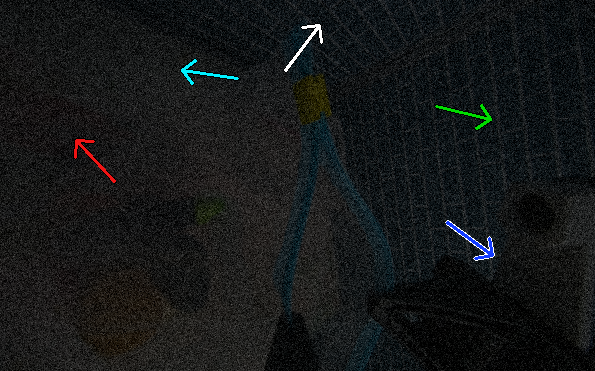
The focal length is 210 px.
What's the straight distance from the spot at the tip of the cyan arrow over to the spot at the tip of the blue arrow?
approximately 82.6 cm
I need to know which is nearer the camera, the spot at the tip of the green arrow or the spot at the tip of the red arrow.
the spot at the tip of the red arrow
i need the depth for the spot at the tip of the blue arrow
approximately 53.0 cm
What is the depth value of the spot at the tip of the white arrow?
approximately 46.7 cm
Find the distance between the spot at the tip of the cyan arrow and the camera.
approximately 41.5 cm
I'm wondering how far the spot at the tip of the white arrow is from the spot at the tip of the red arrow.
approximately 49.9 cm
